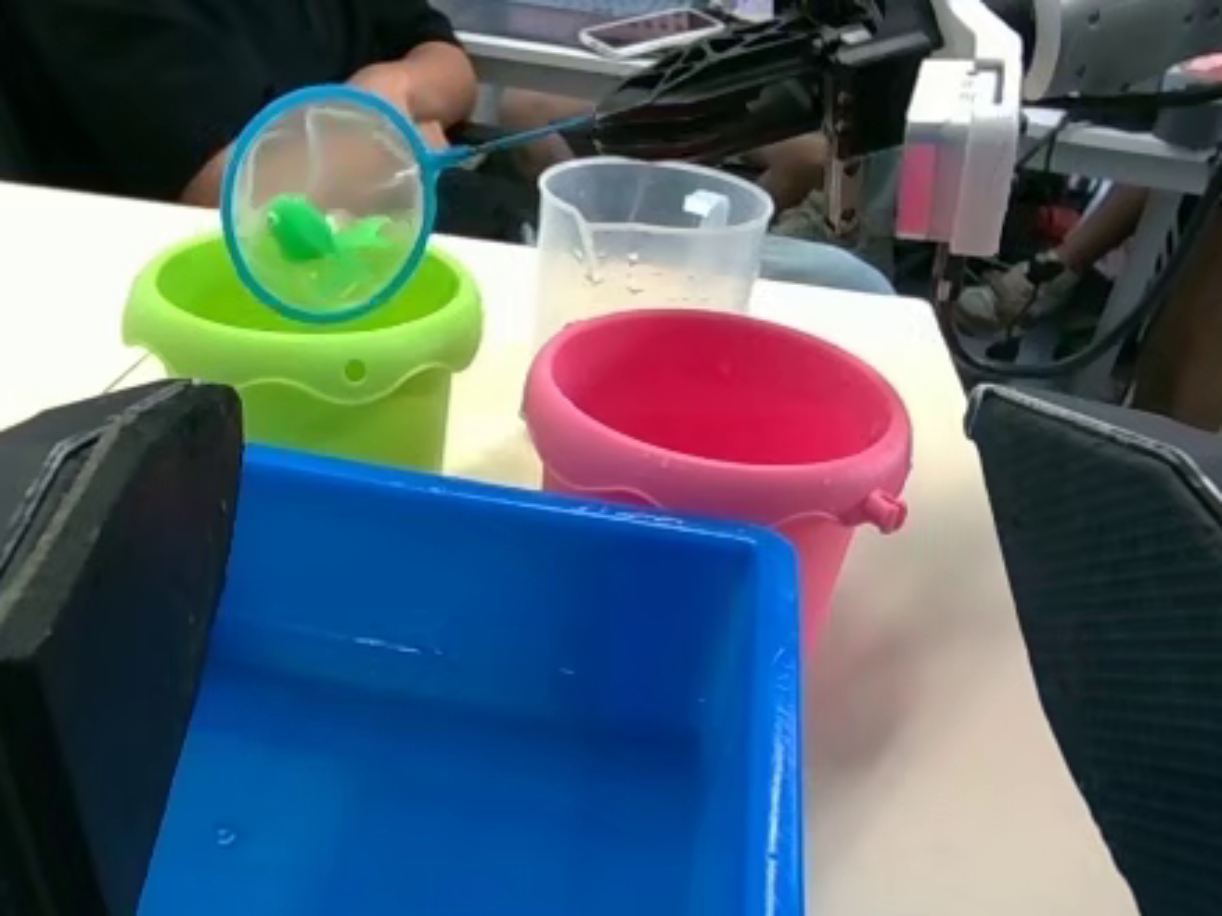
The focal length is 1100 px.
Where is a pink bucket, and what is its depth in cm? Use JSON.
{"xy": [663, 407], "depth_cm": 36.4}
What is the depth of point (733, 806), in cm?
22.0
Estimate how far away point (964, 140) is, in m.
0.298
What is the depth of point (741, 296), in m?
0.368
